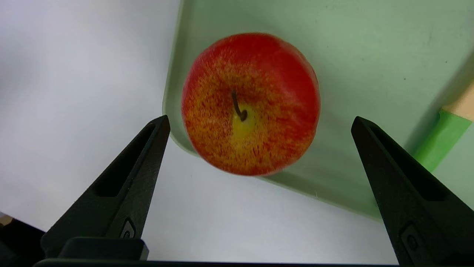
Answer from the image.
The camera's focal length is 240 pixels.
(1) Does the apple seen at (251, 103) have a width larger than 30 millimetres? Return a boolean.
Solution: true
